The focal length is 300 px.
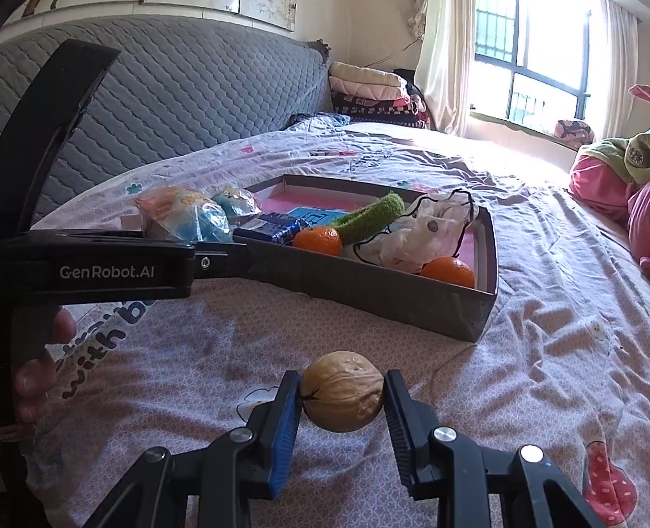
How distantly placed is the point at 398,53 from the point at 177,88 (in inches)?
90.59

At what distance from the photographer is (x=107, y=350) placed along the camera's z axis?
166 millimetres

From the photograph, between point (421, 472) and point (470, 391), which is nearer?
point (421, 472)

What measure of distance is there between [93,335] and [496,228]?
475 millimetres

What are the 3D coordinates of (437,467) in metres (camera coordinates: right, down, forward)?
(0.028, 0.051, 0.058)

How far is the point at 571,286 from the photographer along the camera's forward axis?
0.240 metres

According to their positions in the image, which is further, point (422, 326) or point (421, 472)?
point (422, 326)

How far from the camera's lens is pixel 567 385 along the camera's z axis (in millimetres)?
127

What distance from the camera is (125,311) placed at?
0.654 feet

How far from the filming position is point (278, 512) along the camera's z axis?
0.288 ft

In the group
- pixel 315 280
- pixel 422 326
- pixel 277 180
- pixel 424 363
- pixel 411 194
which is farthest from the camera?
pixel 277 180

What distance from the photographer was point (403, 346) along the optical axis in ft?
0.559

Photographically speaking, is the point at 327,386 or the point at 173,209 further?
the point at 173,209

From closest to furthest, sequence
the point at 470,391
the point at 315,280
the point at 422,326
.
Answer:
the point at 470,391
the point at 422,326
the point at 315,280

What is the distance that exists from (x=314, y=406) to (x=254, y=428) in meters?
0.028

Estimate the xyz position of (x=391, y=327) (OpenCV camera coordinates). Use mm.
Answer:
(43, 41, 185)

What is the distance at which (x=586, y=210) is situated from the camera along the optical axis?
559 mm

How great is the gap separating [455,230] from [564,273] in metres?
0.204

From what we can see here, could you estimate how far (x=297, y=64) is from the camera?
1.368 metres

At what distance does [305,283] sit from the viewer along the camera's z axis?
0.217 m

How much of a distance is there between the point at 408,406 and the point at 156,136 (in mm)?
965

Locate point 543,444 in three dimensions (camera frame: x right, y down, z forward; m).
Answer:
(0.110, 0.087, 0.095)

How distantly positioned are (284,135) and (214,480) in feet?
3.124
